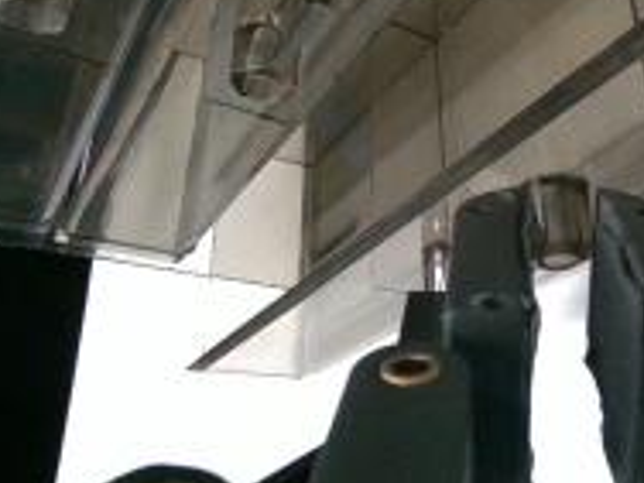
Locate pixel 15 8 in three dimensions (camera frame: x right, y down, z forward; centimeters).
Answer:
(-4.0, -3.1, 10.7)

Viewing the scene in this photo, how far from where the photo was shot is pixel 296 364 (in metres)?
0.219

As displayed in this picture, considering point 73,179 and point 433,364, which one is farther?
point 73,179

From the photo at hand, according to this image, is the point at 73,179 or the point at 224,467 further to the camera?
the point at 224,467

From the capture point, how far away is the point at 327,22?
0.110 m

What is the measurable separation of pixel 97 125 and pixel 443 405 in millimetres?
111

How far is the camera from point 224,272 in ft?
0.698

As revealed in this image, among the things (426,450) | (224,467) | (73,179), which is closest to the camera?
(426,450)

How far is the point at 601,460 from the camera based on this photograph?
0.359 ft

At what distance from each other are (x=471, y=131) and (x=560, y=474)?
0.235 ft

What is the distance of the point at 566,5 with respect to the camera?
5.12 inches

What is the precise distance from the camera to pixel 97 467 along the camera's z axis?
0.474m

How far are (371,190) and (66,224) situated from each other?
73 mm

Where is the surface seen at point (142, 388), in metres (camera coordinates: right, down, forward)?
(-0.087, 0.074, 0.408)

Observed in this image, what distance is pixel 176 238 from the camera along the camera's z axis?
198 millimetres

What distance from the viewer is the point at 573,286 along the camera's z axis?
10.8 centimetres

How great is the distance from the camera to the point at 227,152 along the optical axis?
15.8 centimetres

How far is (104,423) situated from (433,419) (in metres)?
0.455

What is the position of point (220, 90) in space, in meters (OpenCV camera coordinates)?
(-0.017, -0.027, 0.137)

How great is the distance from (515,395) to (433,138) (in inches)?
4.14

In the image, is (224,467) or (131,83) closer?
(131,83)

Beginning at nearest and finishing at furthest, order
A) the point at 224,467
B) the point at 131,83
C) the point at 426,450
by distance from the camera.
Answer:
the point at 426,450 → the point at 131,83 → the point at 224,467

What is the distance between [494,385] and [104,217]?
13.7 cm
